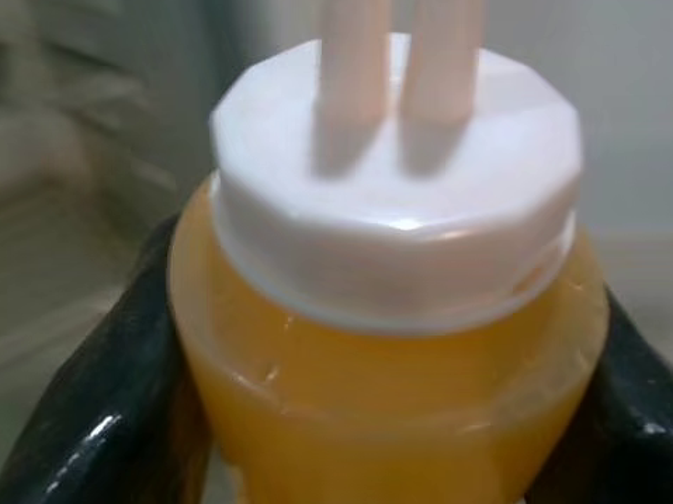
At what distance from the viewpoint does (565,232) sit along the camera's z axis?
0.061 meters

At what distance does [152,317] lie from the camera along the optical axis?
0.198 ft

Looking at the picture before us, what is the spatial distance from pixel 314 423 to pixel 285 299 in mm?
12

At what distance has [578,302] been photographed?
0.064 meters

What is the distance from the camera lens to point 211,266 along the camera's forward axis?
6.2 centimetres

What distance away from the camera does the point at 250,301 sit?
2.35 inches

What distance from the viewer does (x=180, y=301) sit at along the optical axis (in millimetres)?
62

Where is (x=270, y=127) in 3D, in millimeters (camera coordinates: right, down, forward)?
(-7, -13, 59)

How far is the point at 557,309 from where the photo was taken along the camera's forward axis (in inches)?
2.47

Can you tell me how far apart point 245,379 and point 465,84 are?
3.8 cm

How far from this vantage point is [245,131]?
0.059 metres

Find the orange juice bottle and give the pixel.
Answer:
(382, 351)

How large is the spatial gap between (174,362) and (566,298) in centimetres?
4.3

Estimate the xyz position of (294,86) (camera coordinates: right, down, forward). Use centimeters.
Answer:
(-0.5, -1.9, 6.4)

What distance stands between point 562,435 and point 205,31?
29.9cm
